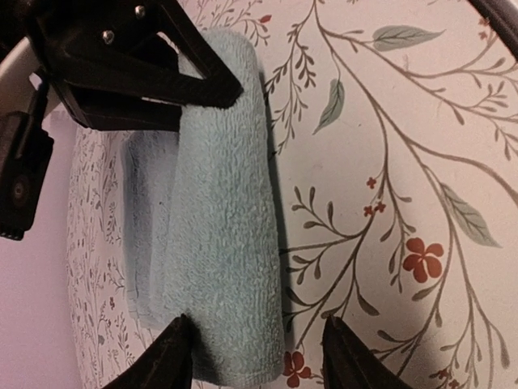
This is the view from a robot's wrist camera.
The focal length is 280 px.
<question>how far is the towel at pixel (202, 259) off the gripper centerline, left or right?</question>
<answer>Looks like 0.02 m left.</answer>
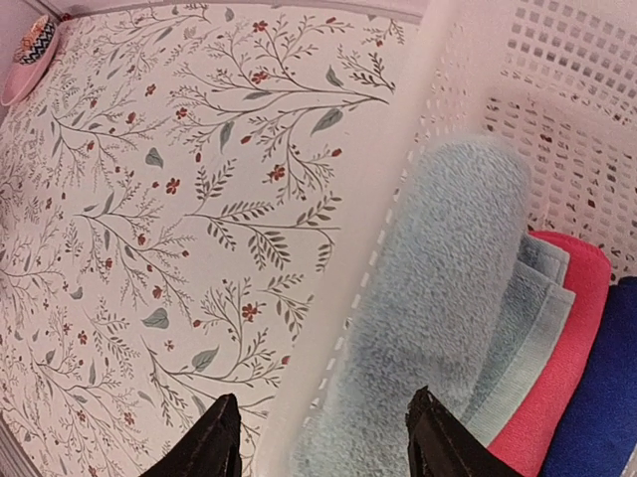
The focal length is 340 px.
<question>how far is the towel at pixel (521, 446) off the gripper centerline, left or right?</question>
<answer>Looks like 0.10 m right.</answer>
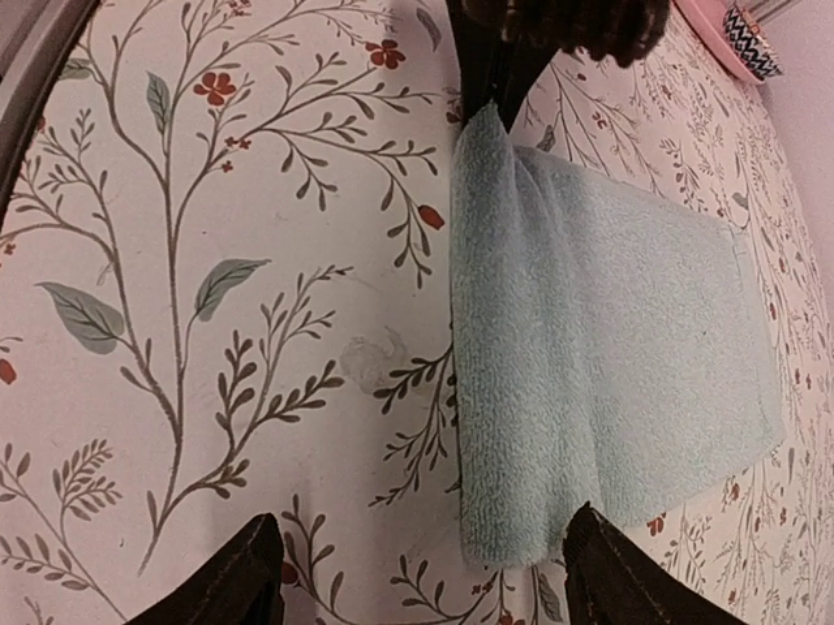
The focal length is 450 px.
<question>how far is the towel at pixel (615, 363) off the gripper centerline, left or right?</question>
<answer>Looks like 0.08 m right.</answer>
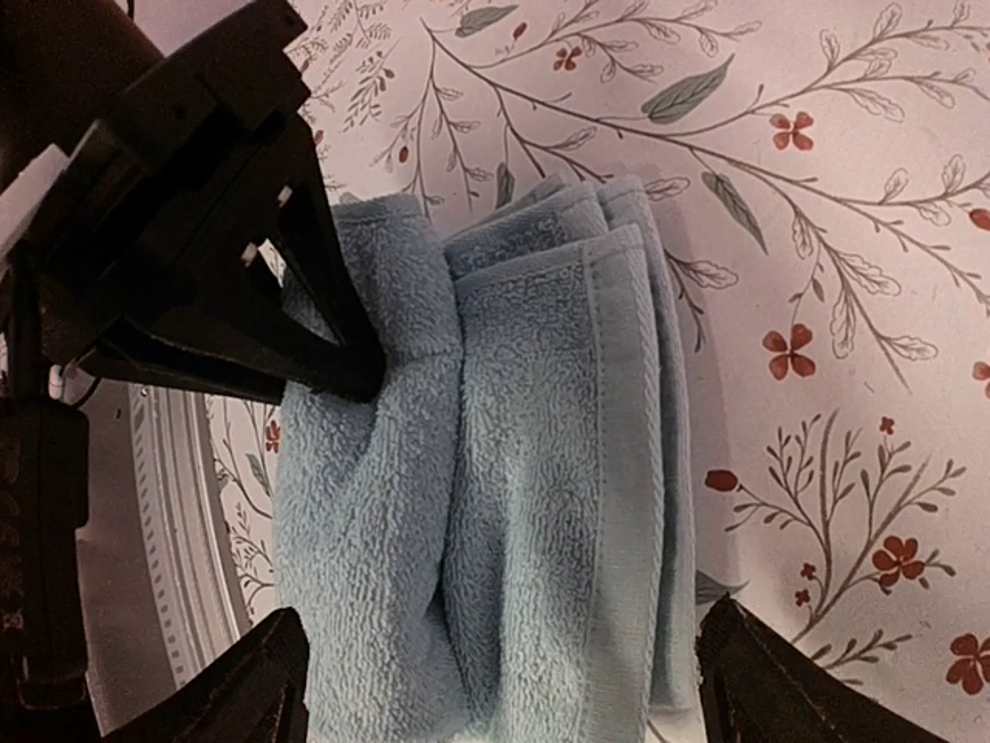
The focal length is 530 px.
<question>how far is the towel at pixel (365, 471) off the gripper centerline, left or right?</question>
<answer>Looks like 0.04 m left.</answer>
